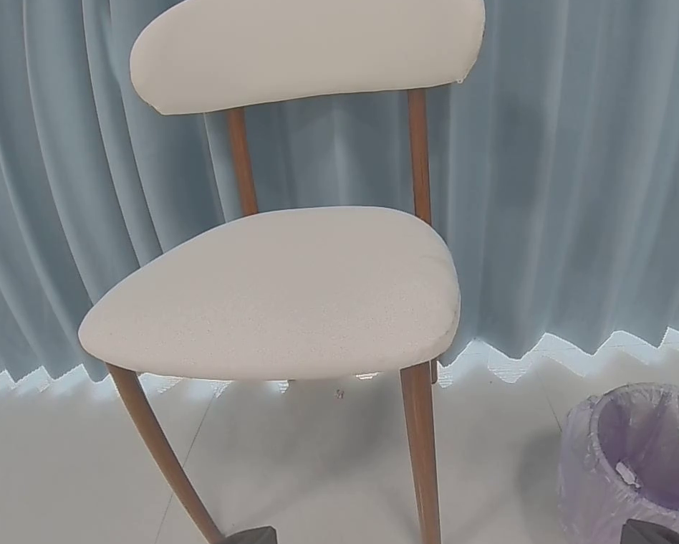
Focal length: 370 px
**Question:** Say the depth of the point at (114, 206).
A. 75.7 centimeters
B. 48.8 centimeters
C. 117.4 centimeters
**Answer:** A.

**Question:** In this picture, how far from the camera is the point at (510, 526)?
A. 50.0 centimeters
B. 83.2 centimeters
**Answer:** A.

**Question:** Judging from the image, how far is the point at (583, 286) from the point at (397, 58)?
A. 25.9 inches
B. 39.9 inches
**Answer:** A.

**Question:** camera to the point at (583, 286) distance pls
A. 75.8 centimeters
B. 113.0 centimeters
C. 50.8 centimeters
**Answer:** A.

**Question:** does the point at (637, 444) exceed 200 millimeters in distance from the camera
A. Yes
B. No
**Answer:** A.

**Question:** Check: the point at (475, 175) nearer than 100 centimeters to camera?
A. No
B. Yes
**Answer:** B.

